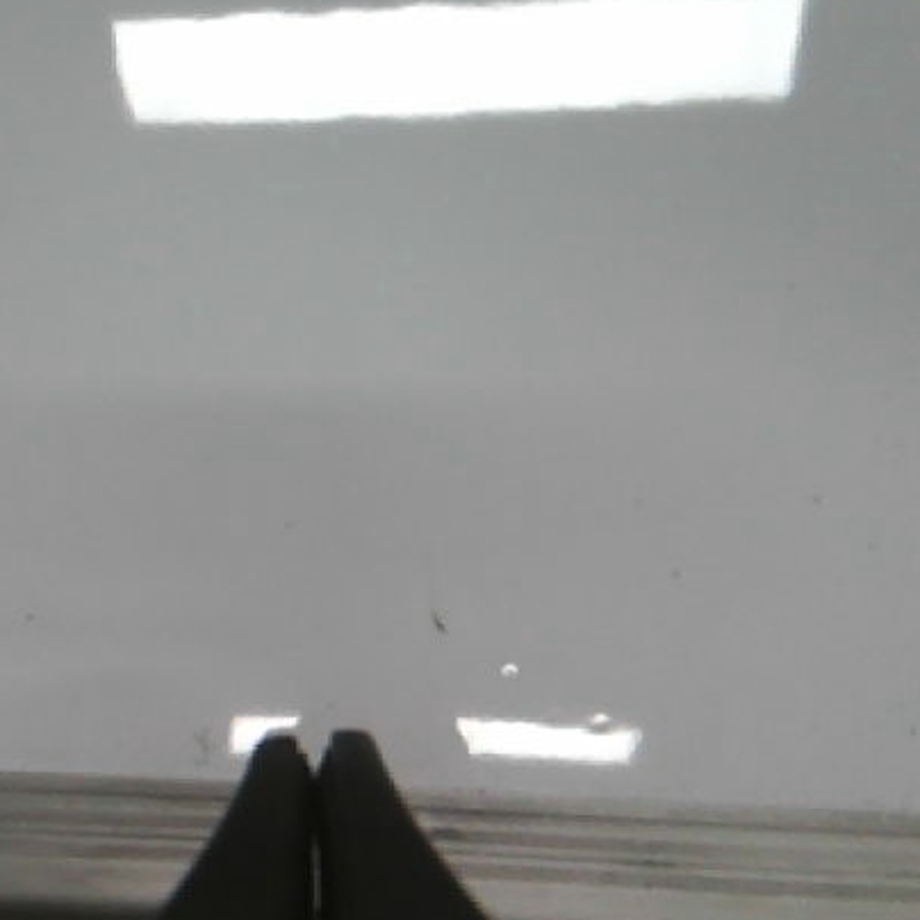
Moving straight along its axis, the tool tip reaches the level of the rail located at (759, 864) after 3.3 centimeters.
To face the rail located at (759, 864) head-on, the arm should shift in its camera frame down.
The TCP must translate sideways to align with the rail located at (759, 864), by 6.4 centimeters right.
